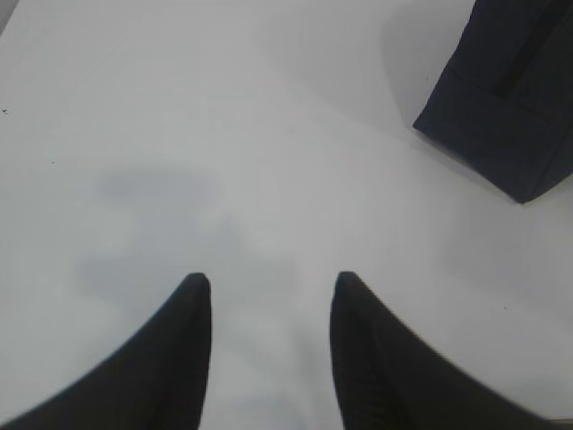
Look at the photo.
Straight-line range from the fingertips to the lunch bag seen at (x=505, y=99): 321 mm.
